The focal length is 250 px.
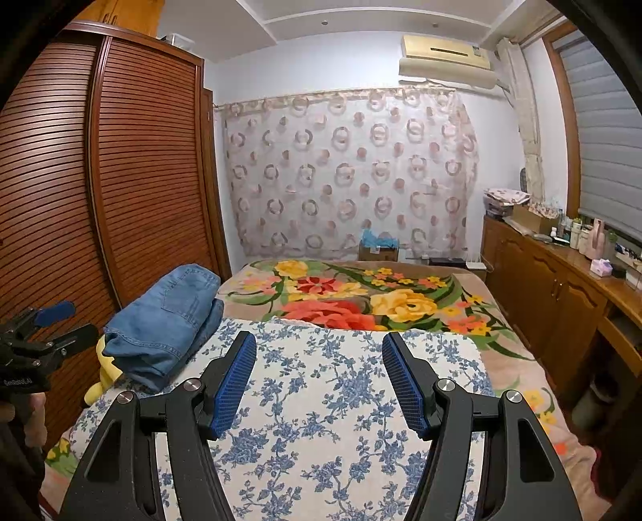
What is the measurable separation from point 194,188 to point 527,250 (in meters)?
2.002

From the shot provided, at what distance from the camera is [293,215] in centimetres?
212.6

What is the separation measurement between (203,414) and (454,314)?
1.098m

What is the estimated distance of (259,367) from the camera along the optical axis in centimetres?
42.8

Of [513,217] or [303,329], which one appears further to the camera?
[513,217]

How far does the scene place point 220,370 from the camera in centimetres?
9.6

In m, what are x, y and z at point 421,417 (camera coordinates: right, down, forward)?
(0.037, 0.052, 0.075)

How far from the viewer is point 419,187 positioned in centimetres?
182.9

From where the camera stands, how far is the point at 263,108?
1.787 metres

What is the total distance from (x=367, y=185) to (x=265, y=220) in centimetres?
94.5

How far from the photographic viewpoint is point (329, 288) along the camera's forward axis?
1259mm

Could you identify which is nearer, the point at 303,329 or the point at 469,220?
the point at 303,329

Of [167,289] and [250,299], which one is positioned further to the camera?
[250,299]

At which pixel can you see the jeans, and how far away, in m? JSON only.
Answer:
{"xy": [165, 321], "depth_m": 0.385}

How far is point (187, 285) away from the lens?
18.84 inches

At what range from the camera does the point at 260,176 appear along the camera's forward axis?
6.681 ft

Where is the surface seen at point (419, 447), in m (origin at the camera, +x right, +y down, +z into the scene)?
(0.139, 0.239, 0.261)

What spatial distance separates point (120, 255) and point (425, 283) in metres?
1.423
